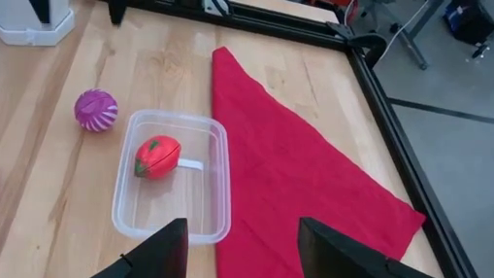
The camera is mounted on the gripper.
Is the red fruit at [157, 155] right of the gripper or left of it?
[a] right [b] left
[b] left
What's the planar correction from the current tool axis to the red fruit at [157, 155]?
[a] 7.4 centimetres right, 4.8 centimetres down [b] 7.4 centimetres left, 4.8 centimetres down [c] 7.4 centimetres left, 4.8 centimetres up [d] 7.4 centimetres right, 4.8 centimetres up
[b] 7.4 centimetres left, 4.8 centimetres down
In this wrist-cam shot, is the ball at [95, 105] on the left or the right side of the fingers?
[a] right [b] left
[b] left
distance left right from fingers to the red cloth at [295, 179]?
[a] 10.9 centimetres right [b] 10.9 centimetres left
[a] 10.9 centimetres right
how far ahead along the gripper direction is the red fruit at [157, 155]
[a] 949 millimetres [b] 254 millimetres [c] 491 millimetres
[b] 254 millimetres
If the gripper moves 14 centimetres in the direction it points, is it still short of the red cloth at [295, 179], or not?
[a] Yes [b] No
[a] Yes
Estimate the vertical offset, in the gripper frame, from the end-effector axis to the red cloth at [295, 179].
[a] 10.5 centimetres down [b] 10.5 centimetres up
[a] 10.5 centimetres down
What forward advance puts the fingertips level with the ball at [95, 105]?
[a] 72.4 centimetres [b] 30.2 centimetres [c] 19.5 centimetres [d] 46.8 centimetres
[b] 30.2 centimetres
